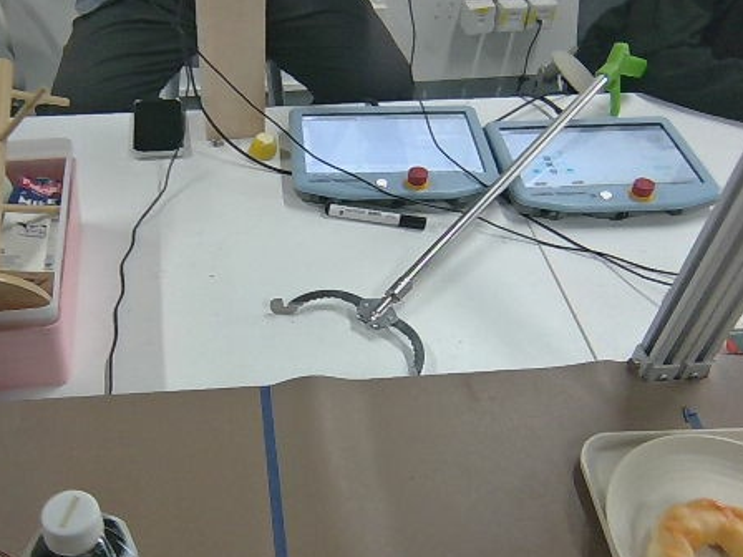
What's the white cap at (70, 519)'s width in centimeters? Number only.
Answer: 3.0
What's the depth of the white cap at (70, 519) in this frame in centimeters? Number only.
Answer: 40.1
